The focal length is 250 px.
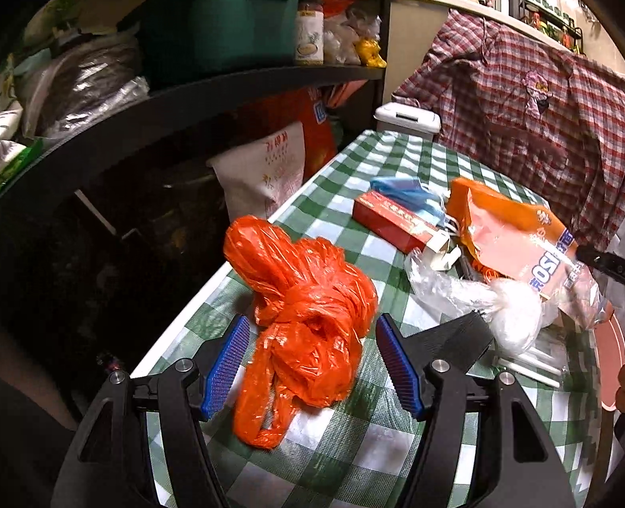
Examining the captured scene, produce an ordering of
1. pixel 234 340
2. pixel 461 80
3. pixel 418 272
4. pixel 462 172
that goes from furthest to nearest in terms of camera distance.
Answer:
1. pixel 461 80
2. pixel 462 172
3. pixel 418 272
4. pixel 234 340

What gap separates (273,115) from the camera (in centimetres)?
41.6

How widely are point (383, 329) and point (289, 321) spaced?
0.048 metres

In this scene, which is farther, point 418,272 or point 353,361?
point 418,272

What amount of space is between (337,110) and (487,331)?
89.1cm

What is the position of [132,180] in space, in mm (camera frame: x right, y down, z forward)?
(-285, -116, 298)

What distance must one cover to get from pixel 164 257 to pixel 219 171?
0.197 metres

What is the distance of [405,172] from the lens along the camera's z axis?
14.27 inches

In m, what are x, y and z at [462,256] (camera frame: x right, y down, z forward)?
(0.153, 0.003, 0.218)

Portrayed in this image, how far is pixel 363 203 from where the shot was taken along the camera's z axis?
25.3 centimetres

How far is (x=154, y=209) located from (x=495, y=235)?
47.8 centimetres

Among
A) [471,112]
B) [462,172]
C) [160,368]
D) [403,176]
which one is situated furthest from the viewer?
[471,112]

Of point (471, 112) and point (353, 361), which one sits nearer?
point (353, 361)

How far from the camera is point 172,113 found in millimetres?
162

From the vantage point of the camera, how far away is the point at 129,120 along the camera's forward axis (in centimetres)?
12.8

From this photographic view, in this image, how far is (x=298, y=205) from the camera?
28.1cm

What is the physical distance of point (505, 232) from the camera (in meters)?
0.212

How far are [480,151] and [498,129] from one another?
126mm

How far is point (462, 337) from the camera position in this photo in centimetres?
12.4

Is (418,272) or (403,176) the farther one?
(403,176)

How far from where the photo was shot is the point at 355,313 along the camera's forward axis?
5.18 inches

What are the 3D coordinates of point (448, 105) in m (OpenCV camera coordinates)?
(0.458, -0.502, 0.620)

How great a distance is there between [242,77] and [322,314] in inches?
10.15
